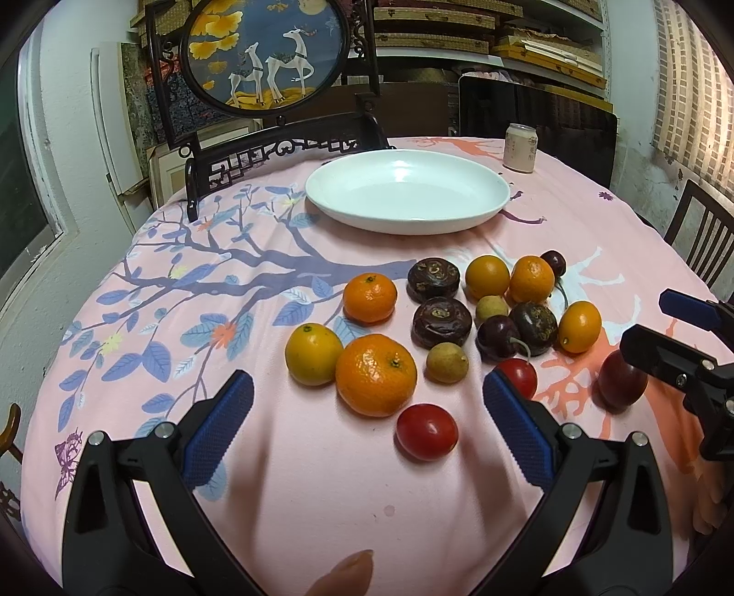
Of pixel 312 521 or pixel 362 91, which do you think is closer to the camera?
pixel 312 521

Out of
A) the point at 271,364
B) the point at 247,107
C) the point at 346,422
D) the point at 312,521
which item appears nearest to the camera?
the point at 312,521

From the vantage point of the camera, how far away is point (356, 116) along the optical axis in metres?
0.484

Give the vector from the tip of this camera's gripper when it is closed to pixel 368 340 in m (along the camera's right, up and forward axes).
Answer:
(0.001, 0.007, 0.023)

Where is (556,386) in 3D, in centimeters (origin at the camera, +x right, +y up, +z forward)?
(12.7, -6.4, 15.0)

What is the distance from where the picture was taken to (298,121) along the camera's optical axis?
444mm

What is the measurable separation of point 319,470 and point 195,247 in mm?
310

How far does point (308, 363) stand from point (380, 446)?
62 millimetres

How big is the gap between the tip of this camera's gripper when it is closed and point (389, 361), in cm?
1.8

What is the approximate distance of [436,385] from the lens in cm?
16.4

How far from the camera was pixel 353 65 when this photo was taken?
96.4cm

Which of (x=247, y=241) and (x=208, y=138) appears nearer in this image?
(x=247, y=241)

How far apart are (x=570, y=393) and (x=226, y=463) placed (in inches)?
8.70

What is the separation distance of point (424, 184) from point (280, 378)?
13.12 inches

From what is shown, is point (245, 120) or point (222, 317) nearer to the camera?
point (222, 317)

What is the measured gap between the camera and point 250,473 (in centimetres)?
12.4

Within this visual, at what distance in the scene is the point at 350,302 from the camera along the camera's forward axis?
0.649 ft

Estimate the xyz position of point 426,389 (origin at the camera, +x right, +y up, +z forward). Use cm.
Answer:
(3.6, -6.0, 16.2)

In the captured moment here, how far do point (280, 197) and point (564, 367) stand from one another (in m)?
0.401

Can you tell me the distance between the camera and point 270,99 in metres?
0.391

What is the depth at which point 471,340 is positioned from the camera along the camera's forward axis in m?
0.181

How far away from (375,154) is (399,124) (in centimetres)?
84.8

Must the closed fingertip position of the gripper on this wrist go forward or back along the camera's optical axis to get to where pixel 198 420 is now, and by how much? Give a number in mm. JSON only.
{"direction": "back", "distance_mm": 59}

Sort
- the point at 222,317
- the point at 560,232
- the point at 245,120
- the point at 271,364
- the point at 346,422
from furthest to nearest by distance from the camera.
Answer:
the point at 245,120 > the point at 560,232 > the point at 222,317 > the point at 271,364 > the point at 346,422

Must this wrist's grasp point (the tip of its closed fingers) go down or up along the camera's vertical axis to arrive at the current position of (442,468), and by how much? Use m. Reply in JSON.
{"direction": "down", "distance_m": 0.060}

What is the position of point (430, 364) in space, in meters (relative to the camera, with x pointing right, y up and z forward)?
(0.037, -0.044, 0.160)

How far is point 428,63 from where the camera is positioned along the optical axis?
0.970 m
